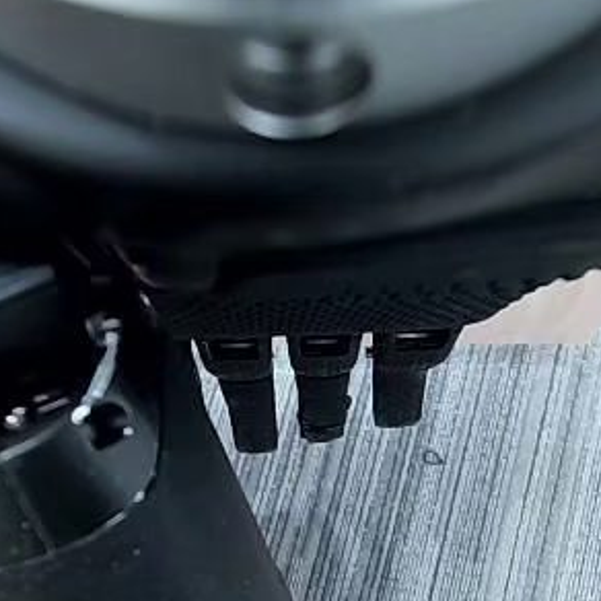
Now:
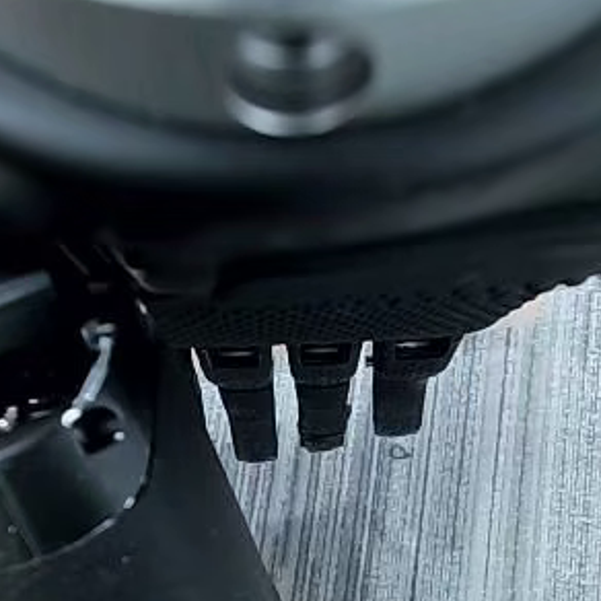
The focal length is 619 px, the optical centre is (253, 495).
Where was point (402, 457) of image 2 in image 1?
[435, 463]
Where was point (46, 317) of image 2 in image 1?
on the gripper
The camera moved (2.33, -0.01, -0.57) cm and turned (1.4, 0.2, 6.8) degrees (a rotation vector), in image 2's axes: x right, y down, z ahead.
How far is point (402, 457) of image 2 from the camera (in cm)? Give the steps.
Match in image 1: (435, 463)
Lens distortion: small
Without the rotation = (435, 463) rotated by (-1.4, -0.2, -6.8) degrees = (428, 457)
Shift in x = 428 - 402 = 26 px
Pixels from centre = 428 - 253 = 175 px
Depth = (focal length · move right - pixels from centre · move ahead) / shift = (619 · 2.33 - 175 · (-0.57)) / 26 = (1442.27 - (-99.75)) / 26 = 1542.02 / 26 = 59.3 cm
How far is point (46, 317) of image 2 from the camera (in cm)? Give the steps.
Match in image 1: it moves with the camera, so can't triangulate
Depth by eye ≈ 6.7 cm
